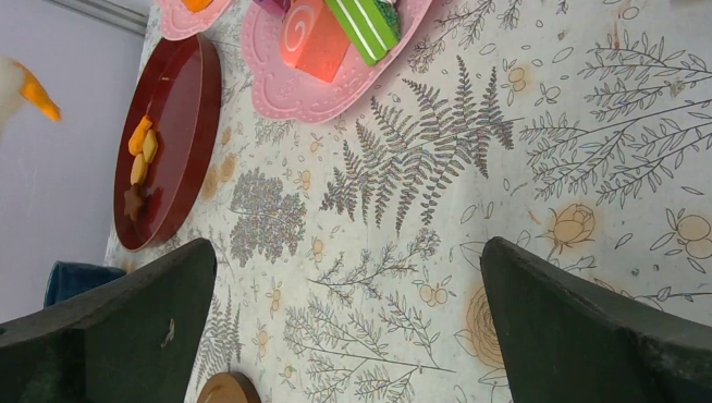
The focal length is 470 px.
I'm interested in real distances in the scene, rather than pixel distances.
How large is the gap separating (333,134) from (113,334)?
0.28 m

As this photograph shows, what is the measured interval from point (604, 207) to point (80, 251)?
82.4 centimetres

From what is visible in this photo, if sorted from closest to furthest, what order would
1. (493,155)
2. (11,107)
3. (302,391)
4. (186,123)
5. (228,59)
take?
(493,155)
(302,391)
(11,107)
(228,59)
(186,123)

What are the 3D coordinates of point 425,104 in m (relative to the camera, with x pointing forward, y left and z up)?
(0.286, -0.042, 0.059)

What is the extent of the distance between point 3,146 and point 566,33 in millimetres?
824

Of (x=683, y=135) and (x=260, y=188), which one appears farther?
(x=260, y=188)

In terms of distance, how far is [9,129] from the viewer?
73.0cm

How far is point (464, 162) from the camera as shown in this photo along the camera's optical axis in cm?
25.7

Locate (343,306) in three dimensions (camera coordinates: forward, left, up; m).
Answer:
(0.311, 0.008, -0.069)

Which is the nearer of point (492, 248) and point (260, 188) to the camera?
point (492, 248)

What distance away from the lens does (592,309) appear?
0.09 meters

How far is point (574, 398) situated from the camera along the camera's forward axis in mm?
90

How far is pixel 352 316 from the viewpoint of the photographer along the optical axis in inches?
11.95

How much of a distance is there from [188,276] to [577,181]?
16.8cm

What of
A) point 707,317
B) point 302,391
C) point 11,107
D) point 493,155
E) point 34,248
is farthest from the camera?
point 34,248

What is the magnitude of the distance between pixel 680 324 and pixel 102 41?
95.9 cm

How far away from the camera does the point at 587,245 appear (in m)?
0.20

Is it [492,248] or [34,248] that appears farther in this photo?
[34,248]

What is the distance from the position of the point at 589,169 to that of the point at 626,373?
0.15m

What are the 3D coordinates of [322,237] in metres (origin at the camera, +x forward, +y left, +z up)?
(0.339, 0.024, -0.026)

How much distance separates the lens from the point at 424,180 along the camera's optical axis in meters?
0.28

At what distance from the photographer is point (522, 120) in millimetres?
235

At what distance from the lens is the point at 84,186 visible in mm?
797
